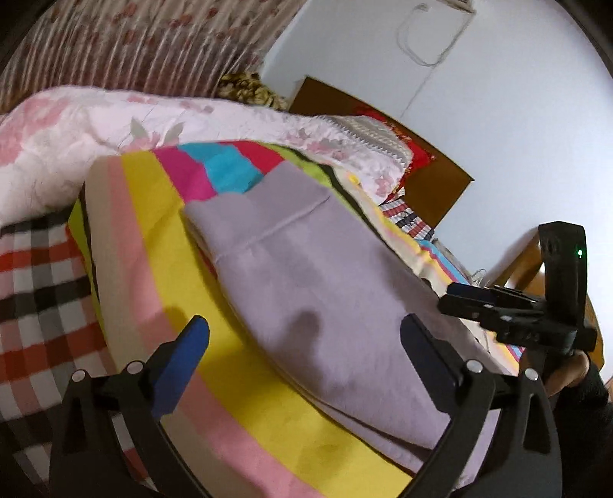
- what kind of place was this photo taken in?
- a bedroom
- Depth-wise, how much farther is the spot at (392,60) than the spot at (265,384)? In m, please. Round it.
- The range offset of the spot at (392,60) beyond the spot at (265,384) is 1.09 m.
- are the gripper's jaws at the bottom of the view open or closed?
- open
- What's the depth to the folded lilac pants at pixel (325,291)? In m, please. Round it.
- Seen from the camera, the folded lilac pants at pixel (325,291) lies at a depth of 0.17 m.
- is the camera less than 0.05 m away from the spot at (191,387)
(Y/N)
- N
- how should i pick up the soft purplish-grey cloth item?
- pinch it gently by an edge and lift slowly so it doesn't bunch up.
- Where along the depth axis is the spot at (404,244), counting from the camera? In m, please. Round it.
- Looking through the camera, the spot at (404,244) is about 0.39 m away.
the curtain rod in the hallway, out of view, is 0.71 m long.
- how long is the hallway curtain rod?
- the hallway curtain rod is 0.71 m long.
